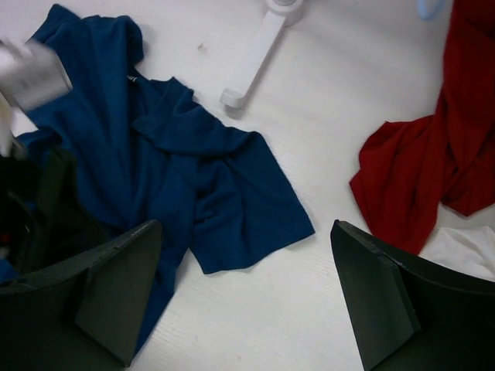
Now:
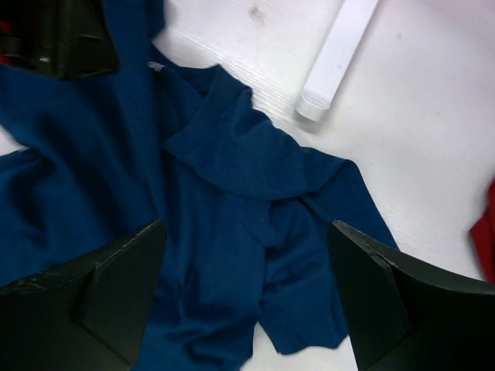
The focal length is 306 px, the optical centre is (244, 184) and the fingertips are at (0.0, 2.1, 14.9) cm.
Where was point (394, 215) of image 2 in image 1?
[293, 172]
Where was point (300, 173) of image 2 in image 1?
[222, 141]
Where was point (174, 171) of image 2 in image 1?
[138, 142]
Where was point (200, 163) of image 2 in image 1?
[155, 136]
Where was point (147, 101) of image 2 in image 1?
[122, 96]
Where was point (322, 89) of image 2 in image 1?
[238, 87]
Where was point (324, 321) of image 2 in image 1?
[238, 248]
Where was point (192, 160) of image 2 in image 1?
[150, 134]
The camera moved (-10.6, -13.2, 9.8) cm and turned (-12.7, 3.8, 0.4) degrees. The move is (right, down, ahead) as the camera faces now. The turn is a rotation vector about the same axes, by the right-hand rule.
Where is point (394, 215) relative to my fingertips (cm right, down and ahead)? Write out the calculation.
Match in image 1: (293, 172)
Lens distortion: small
With the camera's turn undone = (293, 172) rotated by (12.7, -3.8, -0.4) degrees = (273, 102)
Parallax in x = 273 − 394 = -121 px
Pixels from centre = 273 − 244 = 29 px
Depth = (focal length × move right − pixels from centre × move ahead) ÷ parallax = (306 × (-10.6) − 29 × 9.8) ÷ (-121) = (-3243.6 − 284.2) ÷ (-121) = -3527.8 ÷ (-121) = 29.2 cm
Right of the camera = (x − centre x) × depth ÷ focal length = (394 − 244) × 29.2 ÷ 306 = 14.3 cm
Down from the camera = (y − centre y) × depth ÷ focal length = (215 − 184) × 29.2 ÷ 306 = 3.0 cm
Offset = (right, down, depth) − fingertips = (14.3, 3.0, 29.2) − (0.0, 2.1, 14.9) = (14.3, 0.9, 14.3) cm
Between the fingers? no
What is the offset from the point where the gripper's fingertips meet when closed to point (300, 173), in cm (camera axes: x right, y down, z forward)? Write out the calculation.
Match in image 1: (222, 141)
Lens distortion: small
With the camera's turn undone = (222, 141) rotated by (12.7, -3.8, -0.4) degrees = (199, 68)
Parallax in y = 68 − 173 = -105 px
Pixels from centre = 68 − 184 = -116 px
Depth = (focal length × move down − pixels from centre × move ahead) ÷ parallax = (306 × (-13.2) − (-116) × 9.8) ÷ (-105) = (-4039.2 − (-1136.8)) ÷ (-105) = -2902.4 ÷ (-105) = 27.6 cm
Right of the camera = (x − centre x) × depth ÷ focal length = (300 − 244) × 27.6 ÷ 306 = 5.1 cm
Down from the camera = (y − centre y) × depth ÷ focal length = (173 − 184) × 27.6 ÷ 306 = -1.0 cm
Offset = (right, down, depth) − fingertips = (5.1, -1.0, 27.6) − (0.0, 2.1, 14.9) = (5.1, -3.1, 12.7) cm
Between the fingers? no
